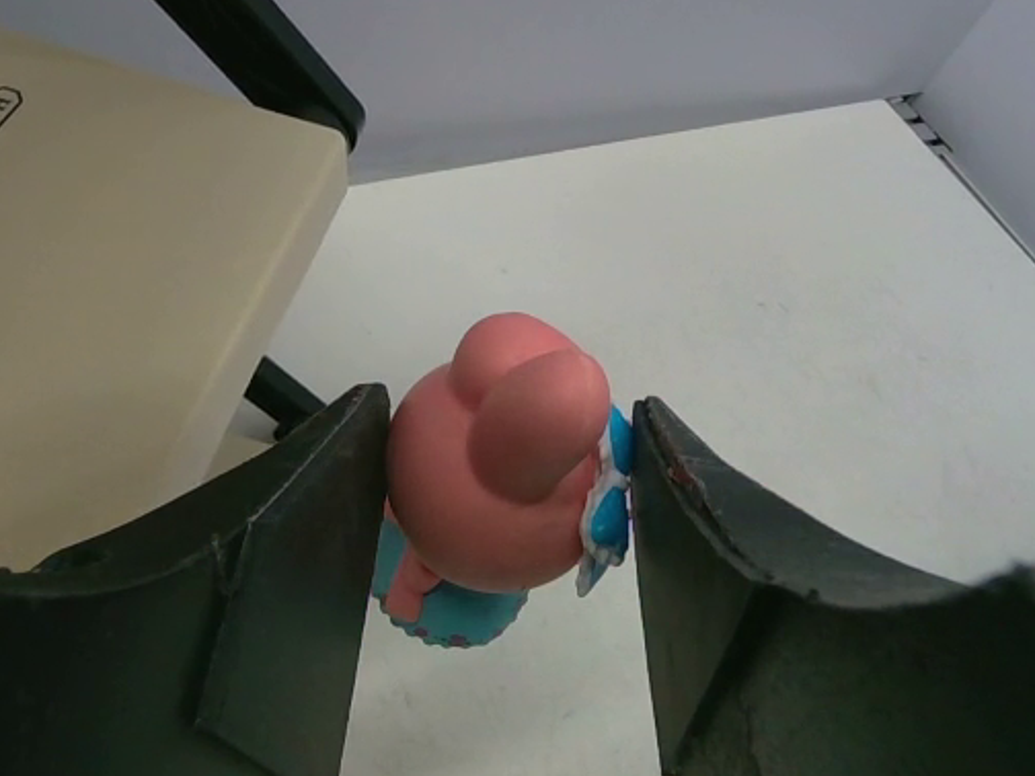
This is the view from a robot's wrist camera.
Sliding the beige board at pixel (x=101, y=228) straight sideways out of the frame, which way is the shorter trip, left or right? Left
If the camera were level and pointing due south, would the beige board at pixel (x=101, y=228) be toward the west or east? East
